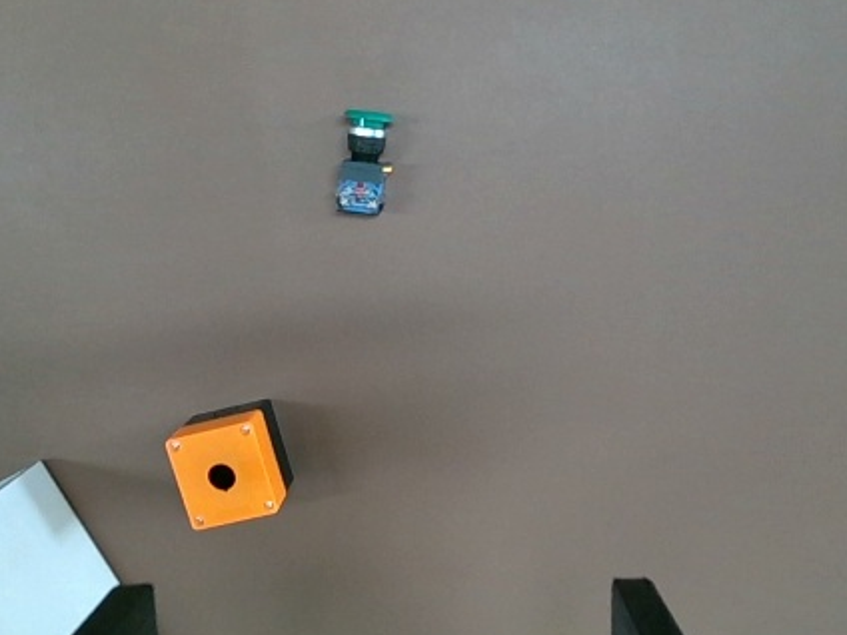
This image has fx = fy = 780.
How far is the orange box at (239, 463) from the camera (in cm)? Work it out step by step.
Physical size: about 8.6 cm
Opposite edges: (179, 481), (284, 450)
Apparent size = sqrt((284 - 179)^2 + (481 - 450)^2) = 109 px
Depth = focal length * physical size / apparent size = 780 * 8.6 / 109 = 61.5 cm
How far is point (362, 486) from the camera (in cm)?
66.9
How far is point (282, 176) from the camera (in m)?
0.623
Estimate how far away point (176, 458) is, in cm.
60.2
